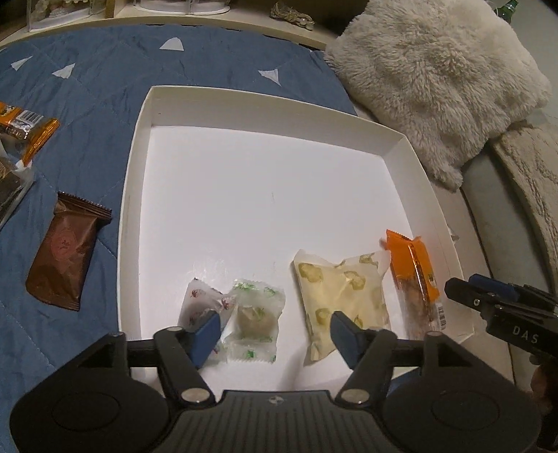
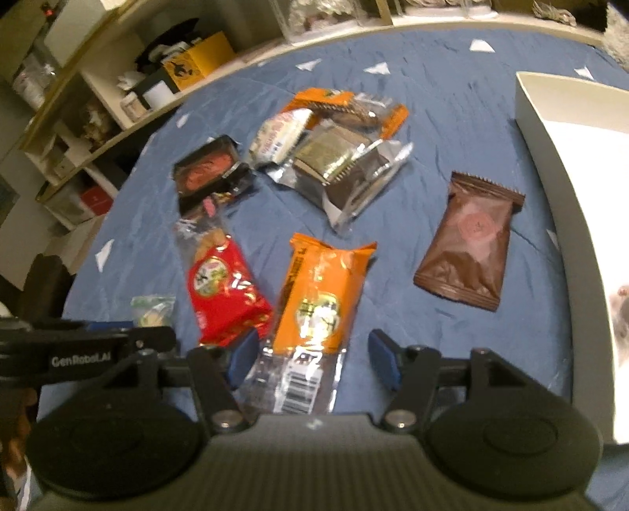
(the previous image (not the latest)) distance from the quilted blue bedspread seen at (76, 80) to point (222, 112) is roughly 8.1 inches
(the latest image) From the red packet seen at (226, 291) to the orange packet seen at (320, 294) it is 2.6 inches.
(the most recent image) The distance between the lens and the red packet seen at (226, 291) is 7.2 inches.
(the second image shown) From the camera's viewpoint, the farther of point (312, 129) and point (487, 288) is point (312, 129).
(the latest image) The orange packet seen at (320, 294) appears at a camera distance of 6.2 inches.
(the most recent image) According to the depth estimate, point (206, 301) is 7.2 inches from the camera.
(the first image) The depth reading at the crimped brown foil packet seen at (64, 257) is 6.3 inches.
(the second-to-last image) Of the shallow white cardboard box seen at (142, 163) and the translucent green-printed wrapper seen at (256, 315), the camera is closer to the translucent green-printed wrapper.
